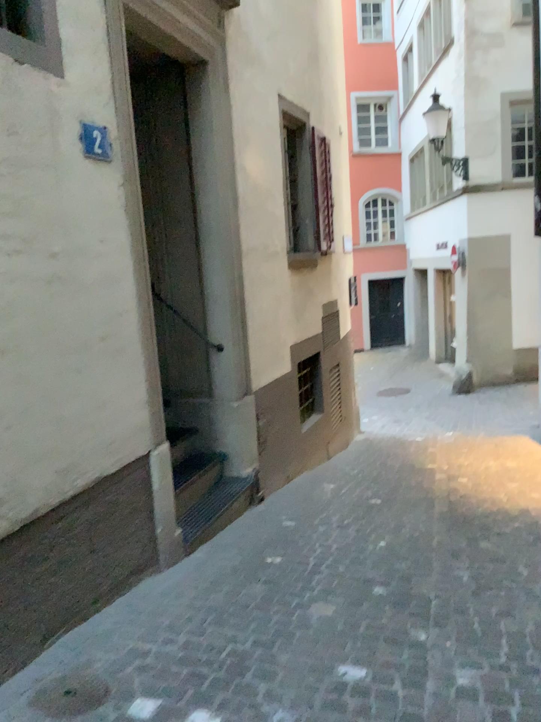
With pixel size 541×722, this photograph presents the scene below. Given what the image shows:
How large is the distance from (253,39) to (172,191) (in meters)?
1.54

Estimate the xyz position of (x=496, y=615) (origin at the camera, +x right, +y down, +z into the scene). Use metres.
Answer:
(1.09, 1.25, 2.86)

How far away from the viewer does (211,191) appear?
14.1 ft

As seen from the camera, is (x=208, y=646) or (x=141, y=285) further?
(x=141, y=285)

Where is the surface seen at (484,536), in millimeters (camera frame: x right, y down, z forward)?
(1456, 1235, 4035)

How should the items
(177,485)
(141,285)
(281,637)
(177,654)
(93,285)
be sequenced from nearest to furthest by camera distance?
(177,654) < (281,637) < (93,285) < (141,285) < (177,485)

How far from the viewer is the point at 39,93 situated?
8.13ft

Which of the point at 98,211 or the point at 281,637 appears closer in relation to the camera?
the point at 281,637

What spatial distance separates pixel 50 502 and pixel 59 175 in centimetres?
140

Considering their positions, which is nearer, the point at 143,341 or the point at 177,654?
the point at 177,654

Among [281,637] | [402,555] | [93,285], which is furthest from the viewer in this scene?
[402,555]

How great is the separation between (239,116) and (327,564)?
128 inches

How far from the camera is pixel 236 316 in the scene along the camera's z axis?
14.6ft

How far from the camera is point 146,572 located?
10.4ft

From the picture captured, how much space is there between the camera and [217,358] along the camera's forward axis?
4445mm

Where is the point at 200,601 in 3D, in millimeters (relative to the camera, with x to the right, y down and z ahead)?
(-340, 1217, 2934)

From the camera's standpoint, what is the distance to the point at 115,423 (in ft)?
9.73

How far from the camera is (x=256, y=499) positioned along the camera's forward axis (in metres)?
4.69

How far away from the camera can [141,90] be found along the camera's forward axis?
14.1 feet

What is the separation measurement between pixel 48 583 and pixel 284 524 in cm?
197

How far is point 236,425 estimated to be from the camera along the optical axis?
444 centimetres

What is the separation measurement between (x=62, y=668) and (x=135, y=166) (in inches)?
95.8

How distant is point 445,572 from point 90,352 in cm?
231
